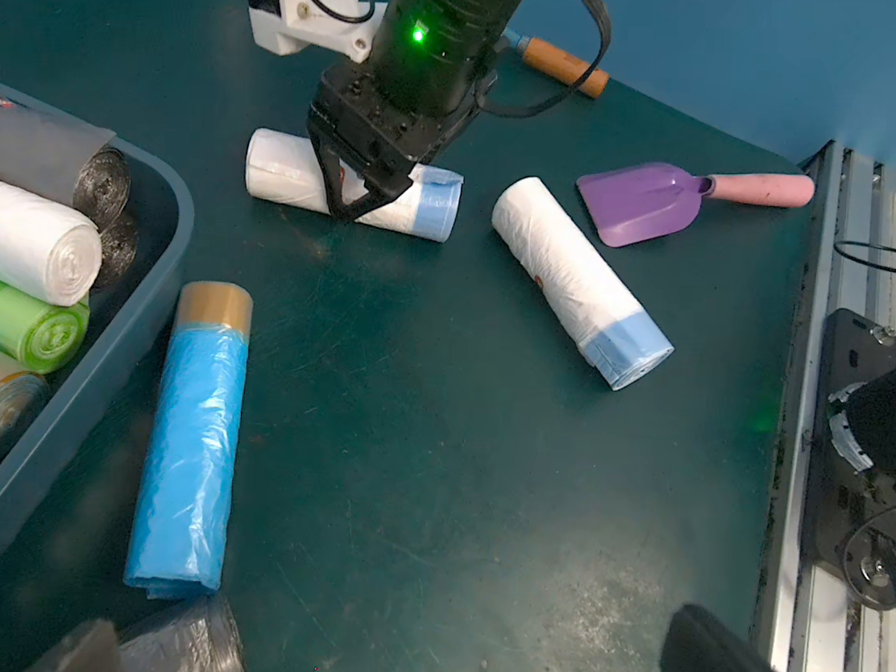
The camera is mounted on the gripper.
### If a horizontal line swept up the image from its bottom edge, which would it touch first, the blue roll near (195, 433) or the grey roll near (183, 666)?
the grey roll

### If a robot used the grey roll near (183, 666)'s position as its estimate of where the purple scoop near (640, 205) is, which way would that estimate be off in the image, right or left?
left

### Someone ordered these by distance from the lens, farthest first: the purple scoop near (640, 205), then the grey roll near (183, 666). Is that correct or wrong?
correct

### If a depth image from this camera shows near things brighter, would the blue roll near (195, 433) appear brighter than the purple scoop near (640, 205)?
yes

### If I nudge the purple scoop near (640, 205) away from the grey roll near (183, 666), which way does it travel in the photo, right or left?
right

